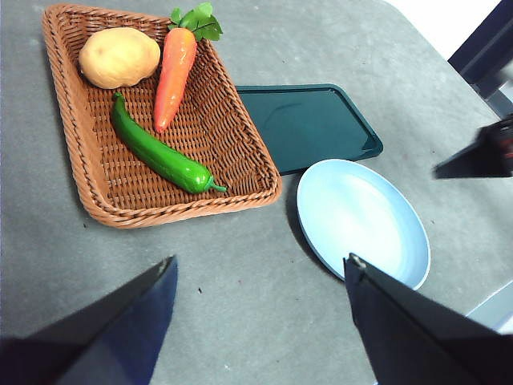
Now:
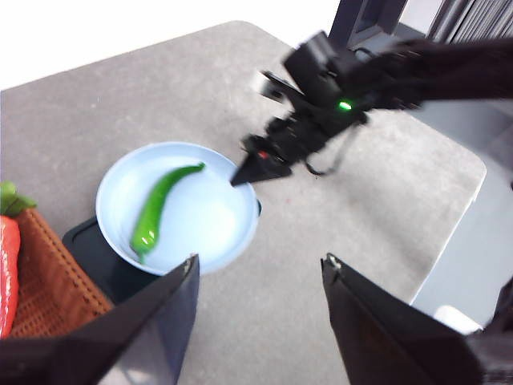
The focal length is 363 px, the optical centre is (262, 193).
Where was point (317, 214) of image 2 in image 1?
[429, 179]
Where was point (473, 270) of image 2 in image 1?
hidden
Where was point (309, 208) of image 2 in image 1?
[424, 171]
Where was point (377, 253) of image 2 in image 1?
[478, 235]
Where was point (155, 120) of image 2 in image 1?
[304, 42]
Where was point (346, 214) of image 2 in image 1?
[456, 192]
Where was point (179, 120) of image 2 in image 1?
[324, 52]
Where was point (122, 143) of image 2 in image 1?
[274, 45]
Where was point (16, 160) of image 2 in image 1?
hidden
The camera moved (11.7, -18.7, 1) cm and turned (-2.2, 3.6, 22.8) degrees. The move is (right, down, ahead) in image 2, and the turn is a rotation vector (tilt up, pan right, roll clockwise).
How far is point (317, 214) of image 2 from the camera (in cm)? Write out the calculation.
In image 1: (429, 179)
Lens distortion: small
Corrected for the turn = (429, 179) rotated by (2.2, -3.6, -22.8) degrees = (383, 108)
Disparity in y = 108 - 214 = -106 px
Pixels from centre = 108 - 193 = -85 px
Depth = (focal length * move down - pixels from centre * move ahead) / disparity = (363 * (-18.7) - (-85) * 1) / (-106) = (-6788.1 - (-85)) / (-106) = -6703.1 / (-106) = 63.2 cm
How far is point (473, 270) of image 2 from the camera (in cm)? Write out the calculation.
In image 1: hidden, so can't triangulate
Depth ≈ 161.4 cm
